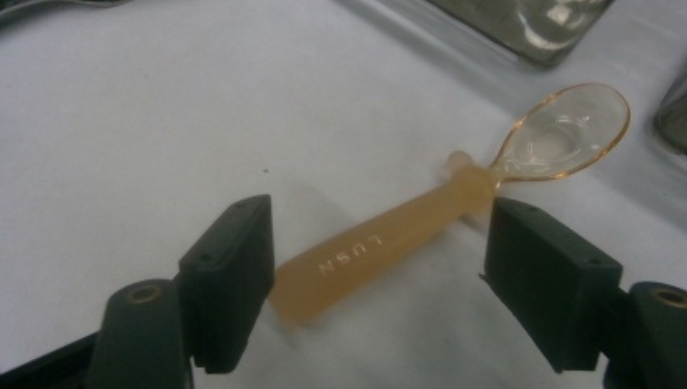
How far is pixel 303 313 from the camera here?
103 mm

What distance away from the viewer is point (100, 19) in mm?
156

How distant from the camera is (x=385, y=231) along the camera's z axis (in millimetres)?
109

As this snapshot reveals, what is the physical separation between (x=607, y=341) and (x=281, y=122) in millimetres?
115

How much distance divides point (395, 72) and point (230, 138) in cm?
6.9

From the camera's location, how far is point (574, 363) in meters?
0.068

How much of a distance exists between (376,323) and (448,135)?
2.82 inches

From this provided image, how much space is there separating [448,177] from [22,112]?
0.165 metres

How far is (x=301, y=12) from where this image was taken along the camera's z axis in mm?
154

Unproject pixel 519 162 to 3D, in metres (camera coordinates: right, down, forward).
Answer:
(0.063, -0.012, 0.129)

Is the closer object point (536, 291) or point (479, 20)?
point (536, 291)

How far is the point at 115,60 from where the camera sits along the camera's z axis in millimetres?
148

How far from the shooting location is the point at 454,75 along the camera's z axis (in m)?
0.142

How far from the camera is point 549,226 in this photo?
0.076 meters

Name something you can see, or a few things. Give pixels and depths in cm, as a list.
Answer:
- translucent orange spoon (428, 211): 11.2 cm

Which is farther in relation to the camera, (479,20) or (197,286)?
(479,20)

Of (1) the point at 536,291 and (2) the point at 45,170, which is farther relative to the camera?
(2) the point at 45,170

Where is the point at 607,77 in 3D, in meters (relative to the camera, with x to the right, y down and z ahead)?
(0.104, -0.046, 0.140)
